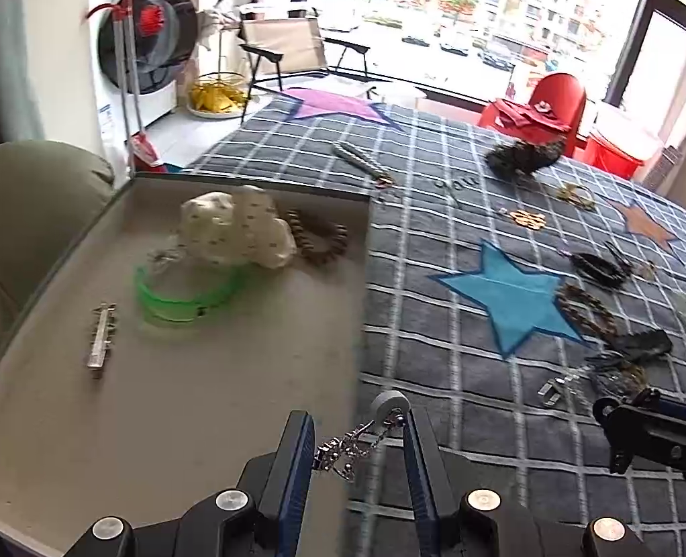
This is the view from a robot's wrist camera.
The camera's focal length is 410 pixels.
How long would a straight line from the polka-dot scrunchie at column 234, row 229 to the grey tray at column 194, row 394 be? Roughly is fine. approximately 106 millimetres
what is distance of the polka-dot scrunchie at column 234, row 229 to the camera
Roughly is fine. approximately 259 millimetres
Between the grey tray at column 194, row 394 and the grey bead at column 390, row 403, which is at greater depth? the grey tray
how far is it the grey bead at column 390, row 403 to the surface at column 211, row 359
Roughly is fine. approximately 140 millimetres
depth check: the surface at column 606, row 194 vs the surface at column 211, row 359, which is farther the surface at column 606, row 194
